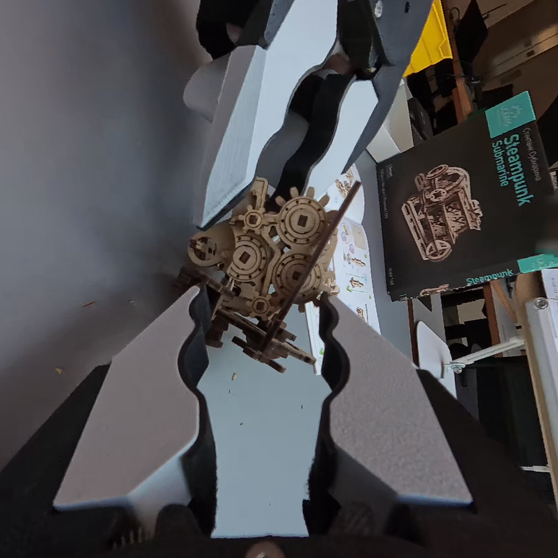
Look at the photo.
Judging by depth only, is the black kit box @ (465, 204) nearer to the viewer than the spot at (23, 300)? Return a boolean.
False
What's the depth of the spot at (488, 294) in this frame? Tell me briefly.
166.4 centimetres from the camera.
How far off is the spot at (0, 228) from the black kit box @ (465, 204)? Tell me briefly.
Roughly 41.4 centimetres in a straight line.
From the camera, how far is the spot at (514, 534)? Tell me briefly.
Around 5.3 centimetres.
How far into the scene is the spot at (286, 33), counting from the camera? Tell me briefly.
Approximately 13.4 centimetres.
